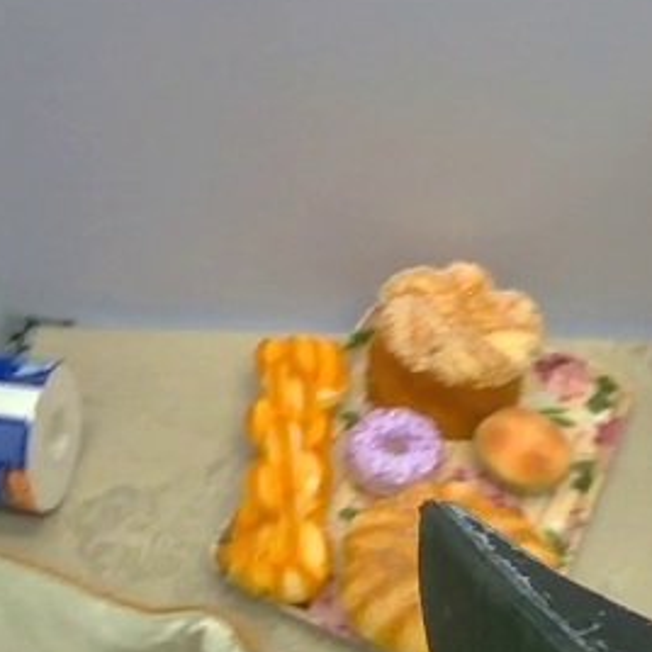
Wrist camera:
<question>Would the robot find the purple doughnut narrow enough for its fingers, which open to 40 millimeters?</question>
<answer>No.</answer>
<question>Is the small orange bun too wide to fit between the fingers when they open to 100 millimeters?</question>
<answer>No.</answer>
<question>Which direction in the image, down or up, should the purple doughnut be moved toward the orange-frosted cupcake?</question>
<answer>up</answer>
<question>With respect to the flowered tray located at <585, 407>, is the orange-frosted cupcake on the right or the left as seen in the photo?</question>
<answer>left</answer>
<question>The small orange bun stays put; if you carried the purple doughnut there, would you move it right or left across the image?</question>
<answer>right</answer>
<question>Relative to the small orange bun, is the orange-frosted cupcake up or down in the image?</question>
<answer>up</answer>
